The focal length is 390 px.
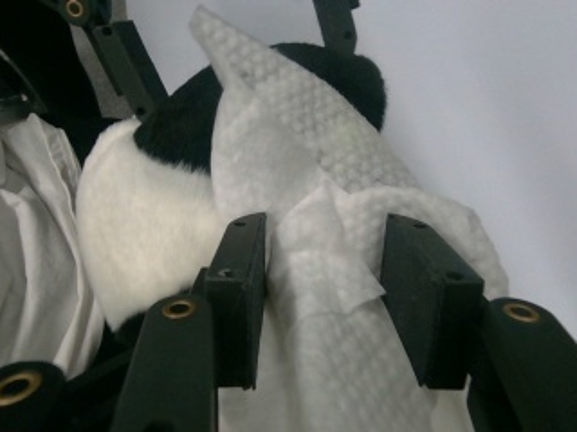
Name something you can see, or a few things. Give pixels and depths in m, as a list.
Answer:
- toy (139, 234): 0.120 m

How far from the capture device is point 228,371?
0.08m

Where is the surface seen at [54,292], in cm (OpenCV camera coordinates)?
(-17.7, 5.8, 29.3)

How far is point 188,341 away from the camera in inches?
2.36

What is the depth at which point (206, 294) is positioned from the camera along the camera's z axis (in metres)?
0.07

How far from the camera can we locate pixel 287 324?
0.309 ft

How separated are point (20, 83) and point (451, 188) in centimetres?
155.4

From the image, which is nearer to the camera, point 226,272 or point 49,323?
point 226,272

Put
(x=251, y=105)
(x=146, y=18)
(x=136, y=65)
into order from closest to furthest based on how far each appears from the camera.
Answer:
(x=251, y=105) → (x=136, y=65) → (x=146, y=18)

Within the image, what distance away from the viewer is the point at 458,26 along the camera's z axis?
1.027ft

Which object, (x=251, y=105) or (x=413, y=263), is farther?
(x=251, y=105)

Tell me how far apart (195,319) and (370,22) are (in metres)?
0.33

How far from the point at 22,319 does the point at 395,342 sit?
0.29 m

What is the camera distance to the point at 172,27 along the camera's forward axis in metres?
0.35

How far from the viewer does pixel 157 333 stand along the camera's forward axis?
62 mm

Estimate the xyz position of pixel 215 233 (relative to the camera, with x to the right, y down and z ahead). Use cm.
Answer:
(-2.0, 0.5, 10.9)

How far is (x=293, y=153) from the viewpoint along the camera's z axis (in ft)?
0.36

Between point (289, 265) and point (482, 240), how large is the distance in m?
0.05
